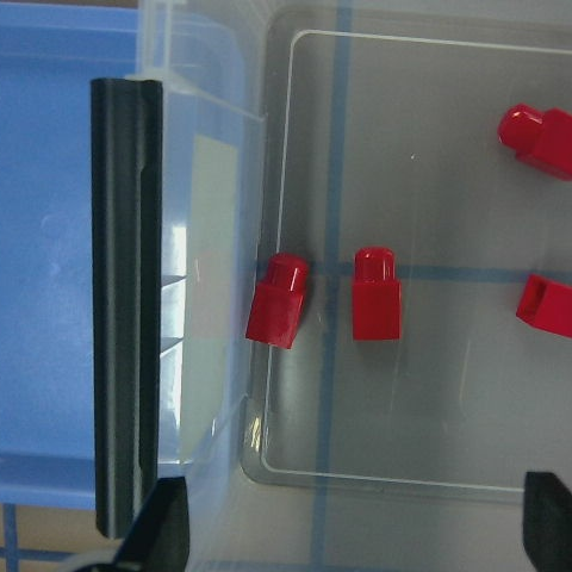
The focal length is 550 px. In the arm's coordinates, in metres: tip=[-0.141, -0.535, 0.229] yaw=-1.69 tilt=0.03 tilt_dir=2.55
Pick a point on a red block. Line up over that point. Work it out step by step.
Red block: at (559, 143)
Where the gripper would land: (334, 323)
Error right in the image ≈ 0.135 m
Error up in the image ≈ 0.116 m
Image right, in the arm's axes = (cos(yaw), sin(yaw)) = (cos(-1.69), sin(-1.69)) = (-0.119, -0.993)
Image up, in the arm's axes = (-sin(yaw), cos(yaw)) = (0.993, -0.119)
Move = error right * image right + error up * image up = 0.135 * (-0.119, -0.993) + 0.116 * (0.993, -0.119) = (0.099, -0.148) m
Goal = tip + move = (-0.141, -0.535) + (0.099, -0.148) = (-0.042, -0.683) m
Length of the move = sqrt(0.099^2 + (-0.148)^2) = 0.178 m
Lined up to begin with (within 0.02 m)? 0.178 >= 0.02, so no
